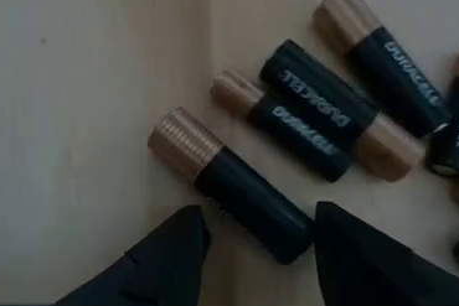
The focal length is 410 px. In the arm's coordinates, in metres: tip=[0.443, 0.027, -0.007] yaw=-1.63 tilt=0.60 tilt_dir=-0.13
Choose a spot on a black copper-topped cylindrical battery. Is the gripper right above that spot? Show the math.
Black copper-topped cylindrical battery: pixel (354, 32)
Going straight down, the gripper lands at: (250, 222)
Offset right in the picture ≈ 0.029 m
Offset up in the picture ≈ 0.053 m
Picture right, in the arm's axes = (cos(yaw), sin(yaw)) = (cos(-1.63), sin(-1.63)) = (-0.059, -0.998)
Picture up, in the arm's axes = (-sin(yaw), cos(yaw)) = (0.998, -0.059)
Move = offset right × picture right + offset up × picture up = 0.029 × (-0.059, -0.998) + 0.053 × (0.998, -0.059) = (0.051, -0.032) m
Target = tip + move = (0.443, 0.027) + (0.051, -0.032) = (0.494, -0.005) m
Distance to move = √(0.051² + (-0.032)²) = 0.060 m
Lined up (within 0.02 m)? 0.060 ≥ 0.02, so no
